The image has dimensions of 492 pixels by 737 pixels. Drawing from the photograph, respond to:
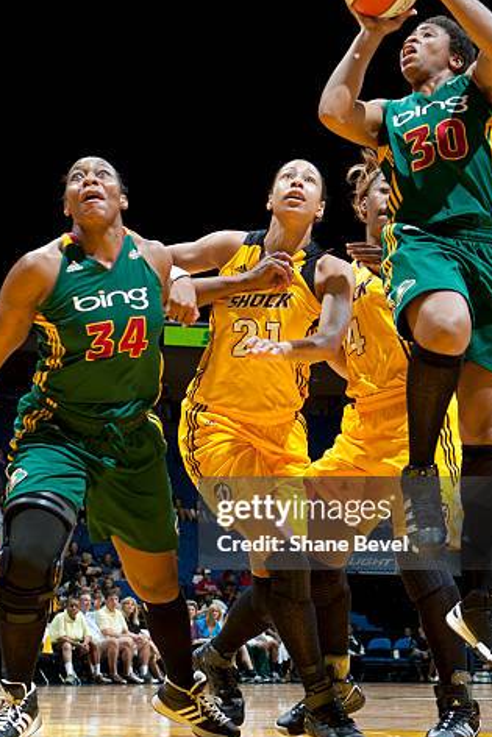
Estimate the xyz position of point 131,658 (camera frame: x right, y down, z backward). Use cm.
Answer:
(-148, 376, -1613)

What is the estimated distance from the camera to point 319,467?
18.4 feet

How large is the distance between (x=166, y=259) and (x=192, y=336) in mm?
17087

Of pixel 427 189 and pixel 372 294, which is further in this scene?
pixel 372 294

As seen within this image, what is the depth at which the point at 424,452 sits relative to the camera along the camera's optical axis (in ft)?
13.8

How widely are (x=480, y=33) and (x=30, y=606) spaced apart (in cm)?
249

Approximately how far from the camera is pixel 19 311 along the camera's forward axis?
4494mm

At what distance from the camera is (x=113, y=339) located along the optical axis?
14.8ft

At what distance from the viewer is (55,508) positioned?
4.30 metres

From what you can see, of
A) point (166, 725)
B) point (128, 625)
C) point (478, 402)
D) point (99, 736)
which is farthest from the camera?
point (128, 625)

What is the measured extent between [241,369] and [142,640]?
11711mm

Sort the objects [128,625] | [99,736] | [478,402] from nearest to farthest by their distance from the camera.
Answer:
1. [478,402]
2. [99,736]
3. [128,625]

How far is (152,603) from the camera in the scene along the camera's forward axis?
474 cm

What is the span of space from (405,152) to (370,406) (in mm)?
1541

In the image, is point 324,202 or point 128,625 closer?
point 324,202

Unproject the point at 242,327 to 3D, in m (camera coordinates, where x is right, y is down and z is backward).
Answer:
(-0.01, -0.18, -5.41)

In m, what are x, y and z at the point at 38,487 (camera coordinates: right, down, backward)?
(-0.72, 0.42, -4.34)

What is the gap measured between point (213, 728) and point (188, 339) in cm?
1719

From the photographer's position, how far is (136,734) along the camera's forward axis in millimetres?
5467

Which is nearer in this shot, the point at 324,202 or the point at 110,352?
the point at 110,352

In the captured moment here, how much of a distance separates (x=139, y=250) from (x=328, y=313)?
0.88 meters

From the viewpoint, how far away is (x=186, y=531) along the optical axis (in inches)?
872

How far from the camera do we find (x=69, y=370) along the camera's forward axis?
452 centimetres
